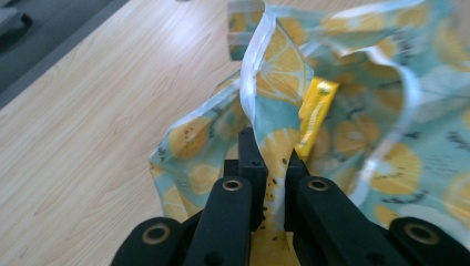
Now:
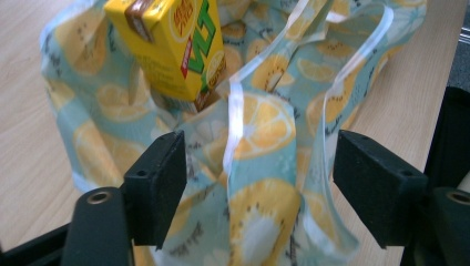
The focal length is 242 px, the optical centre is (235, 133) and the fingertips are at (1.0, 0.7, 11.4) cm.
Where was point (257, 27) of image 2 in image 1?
[346, 107]
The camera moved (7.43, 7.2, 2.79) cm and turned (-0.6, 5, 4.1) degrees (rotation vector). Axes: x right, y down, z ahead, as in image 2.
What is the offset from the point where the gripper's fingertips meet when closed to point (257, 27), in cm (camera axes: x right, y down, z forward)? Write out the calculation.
Same point in image 1: (346, 107)
Lens distortion: small
With the camera's turn undone = (346, 107) rotated by (0.6, -5, -4.1) degrees = (319, 99)
Disparity in y = 99 - 27 = 72 px
Pixels from centre = 99 - 133 = -34 px
Depth = (focal length * move down - pixels from centre * move ahead) / disparity = (242 * 7.2 - (-34) * 2.79) / 72 = (1742.4 - (-94.86)) / 72 = 1837.26 / 72 = 25.5 cm
Right of the camera = (x - centre x) * depth / focal length = (257 - 235) * 25.5 / 242 = 2.3 cm
Down from the camera = (y - centre y) * depth / focal length = (27 - 133) * 25.5 / 242 = -11.2 cm
Offset = (right, down, depth) - fingertips = (2.3, -11.2, 25.5) - (1.0, 0.7, 11.4) = (1.3, -11.9, 14.1) cm
Would the fingertips close on that exact spot? no
